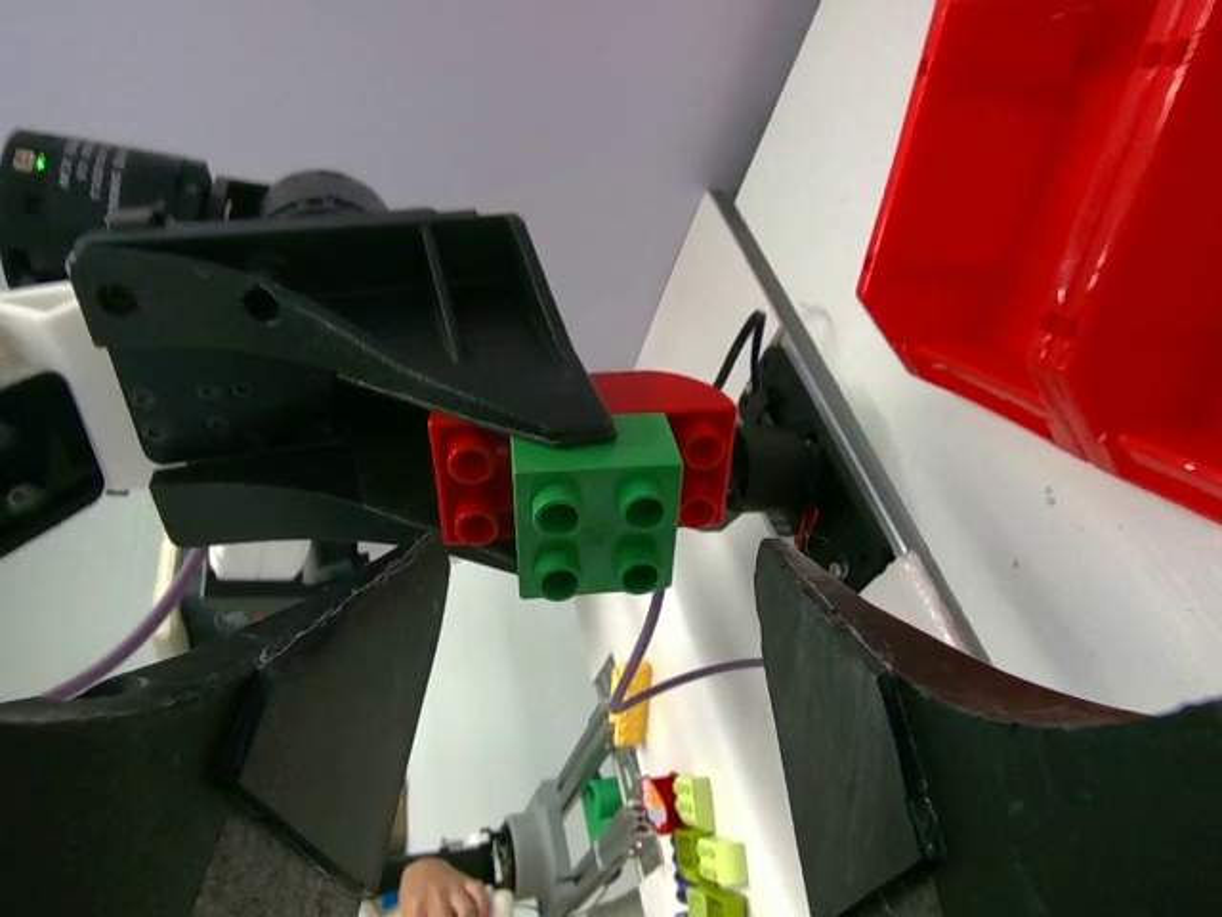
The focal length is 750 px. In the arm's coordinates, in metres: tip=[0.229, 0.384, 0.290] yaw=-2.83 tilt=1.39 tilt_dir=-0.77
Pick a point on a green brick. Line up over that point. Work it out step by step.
Green brick: at (596, 507)
Going straight down, the gripper lands at: (599, 547)
Gap right in the picture ≈ 0.009 m
Gap up in the picture ≈ 0.008 m
Picture right, in the arm's axes = (cos(yaw), sin(yaw)) = (cos(-2.83), sin(-2.83)) = (-0.952, -0.307)
Picture up, in the arm's axes = (-sin(yaw), cos(yaw)) = (0.307, -0.952)
Move = gap right × picture right + gap up × picture up = 0.009 × (-0.952, -0.307) + 0.008 × (0.307, -0.952) = (-0.006, -0.010) m
Target = tip + move = (0.229, 0.384) + (-0.006, -0.010) = (0.223, 0.374) m
Distance to move = √((-0.006)² + (-0.010)²) = 0.012 m
Already lined up (within 0.02 m)? 0.012 < 0.02, so yes
